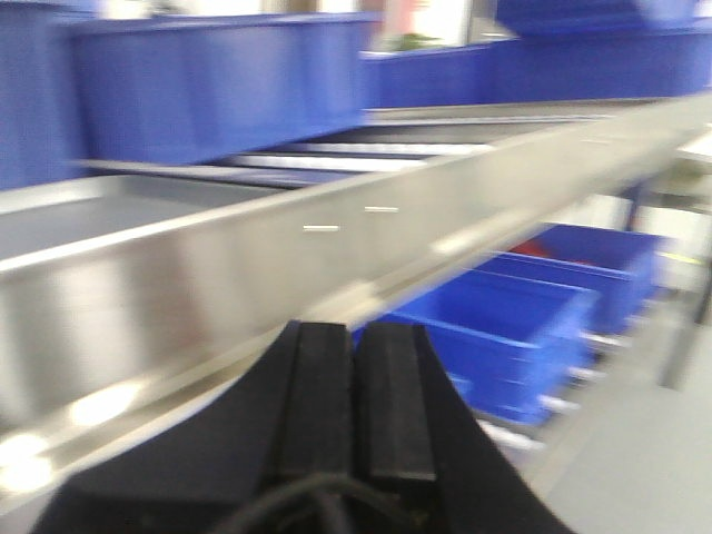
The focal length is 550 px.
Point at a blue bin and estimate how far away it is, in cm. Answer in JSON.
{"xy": [224, 86], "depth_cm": 66.6}
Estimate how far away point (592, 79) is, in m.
1.207
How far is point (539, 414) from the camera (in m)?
1.020
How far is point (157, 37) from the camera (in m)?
0.601
